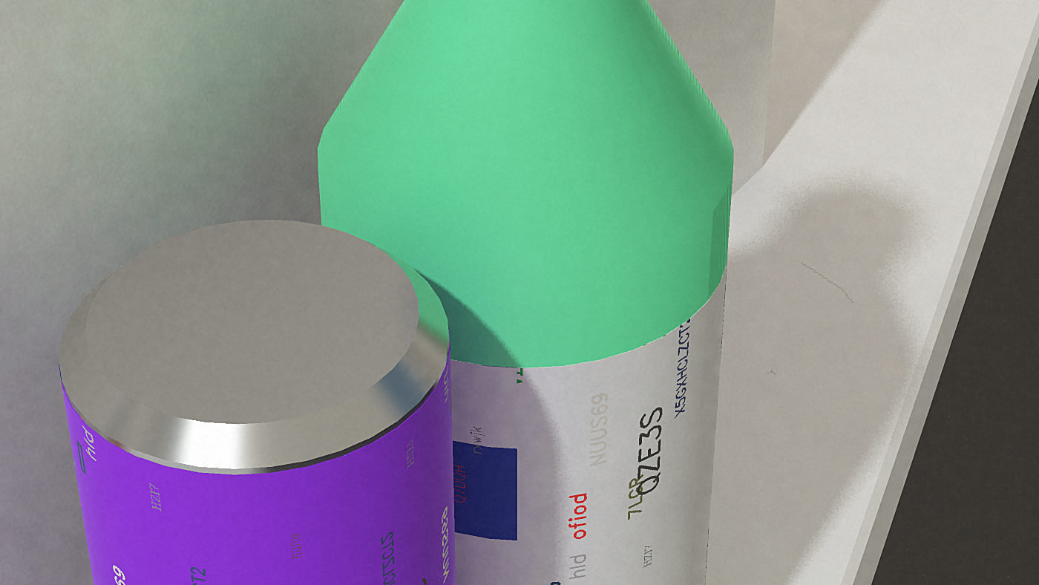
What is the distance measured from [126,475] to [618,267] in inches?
3.21

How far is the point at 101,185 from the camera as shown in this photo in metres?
0.350

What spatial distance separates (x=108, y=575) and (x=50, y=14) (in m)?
0.081

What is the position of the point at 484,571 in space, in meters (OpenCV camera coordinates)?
(-0.006, 0.045, 0.368)

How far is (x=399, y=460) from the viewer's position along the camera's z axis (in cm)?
29.9

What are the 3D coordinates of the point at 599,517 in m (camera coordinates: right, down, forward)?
(0.013, 0.036, 0.363)

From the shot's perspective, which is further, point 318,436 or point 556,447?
point 556,447

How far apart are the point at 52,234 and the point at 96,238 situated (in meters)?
0.011

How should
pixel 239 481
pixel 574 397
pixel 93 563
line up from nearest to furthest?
pixel 239 481 → pixel 93 563 → pixel 574 397

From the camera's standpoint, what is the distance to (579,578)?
37.0 cm

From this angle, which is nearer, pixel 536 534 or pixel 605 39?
pixel 605 39

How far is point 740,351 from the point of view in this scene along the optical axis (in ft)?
1.686

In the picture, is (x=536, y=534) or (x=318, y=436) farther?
(x=536, y=534)

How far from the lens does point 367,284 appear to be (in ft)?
1.023

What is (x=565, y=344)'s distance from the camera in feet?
1.113

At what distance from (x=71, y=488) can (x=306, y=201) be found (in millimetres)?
67

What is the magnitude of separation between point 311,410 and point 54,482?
9.1cm

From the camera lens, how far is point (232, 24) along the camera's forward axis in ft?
1.194

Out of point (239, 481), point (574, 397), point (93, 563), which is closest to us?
point (239, 481)

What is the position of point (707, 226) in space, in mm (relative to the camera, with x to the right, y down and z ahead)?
(29, -10, 344)

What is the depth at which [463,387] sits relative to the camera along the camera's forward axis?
0.345 meters

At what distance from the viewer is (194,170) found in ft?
1.210

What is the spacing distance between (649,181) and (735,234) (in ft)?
0.714
